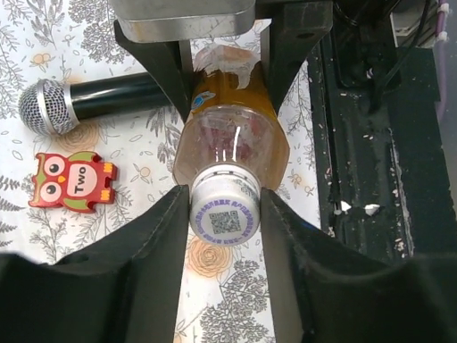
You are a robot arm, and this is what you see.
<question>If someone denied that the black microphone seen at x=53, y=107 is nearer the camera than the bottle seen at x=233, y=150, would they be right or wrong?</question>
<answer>right</answer>
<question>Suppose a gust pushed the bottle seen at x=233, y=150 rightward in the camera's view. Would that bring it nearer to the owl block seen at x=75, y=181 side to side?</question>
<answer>no</answer>
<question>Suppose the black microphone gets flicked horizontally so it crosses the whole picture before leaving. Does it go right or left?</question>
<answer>right</answer>
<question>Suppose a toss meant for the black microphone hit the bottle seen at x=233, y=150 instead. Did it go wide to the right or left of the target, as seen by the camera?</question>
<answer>right</answer>
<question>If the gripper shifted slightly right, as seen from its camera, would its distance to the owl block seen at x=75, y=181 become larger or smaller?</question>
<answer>larger</answer>
